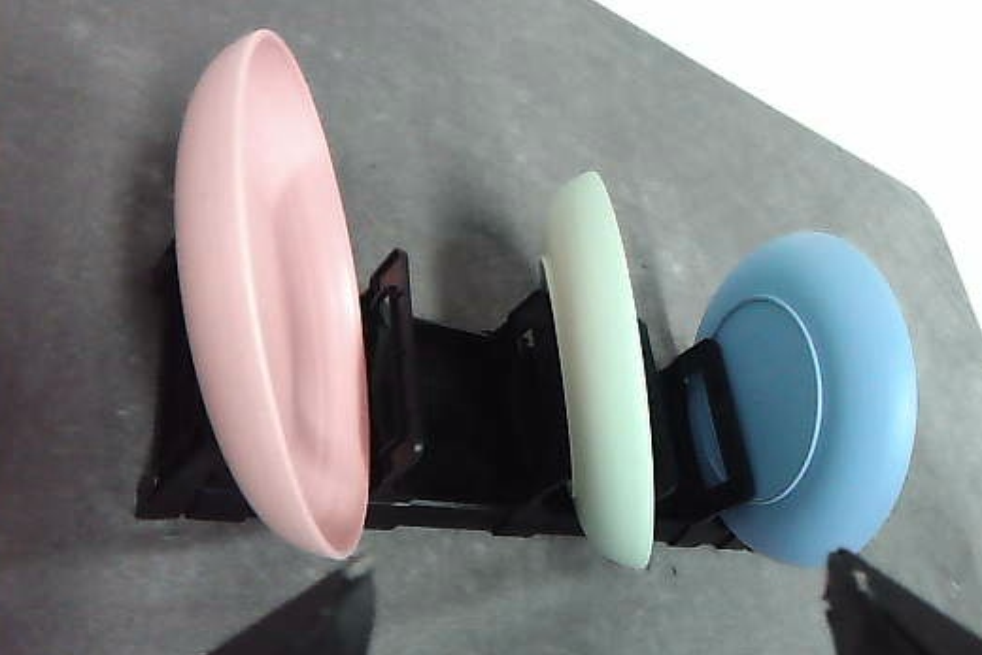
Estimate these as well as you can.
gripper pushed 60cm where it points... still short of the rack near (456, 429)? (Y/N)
N
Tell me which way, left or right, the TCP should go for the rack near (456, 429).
The answer is left.
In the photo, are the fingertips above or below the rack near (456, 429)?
The fingertips appear below the rack near (456, 429) in the photo.
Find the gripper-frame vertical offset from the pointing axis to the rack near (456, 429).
Shift 11.9cm down.
